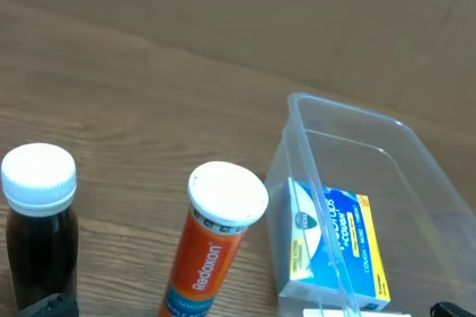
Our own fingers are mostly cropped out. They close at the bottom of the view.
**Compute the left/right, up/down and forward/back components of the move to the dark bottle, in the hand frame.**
3.6 inches to the left, then 0.4 inches up, then 2.9 inches forward

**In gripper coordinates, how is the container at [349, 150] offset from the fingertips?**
3.8 inches to the right, then 2.3 inches down, then 10.8 inches forward

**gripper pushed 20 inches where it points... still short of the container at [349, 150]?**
No

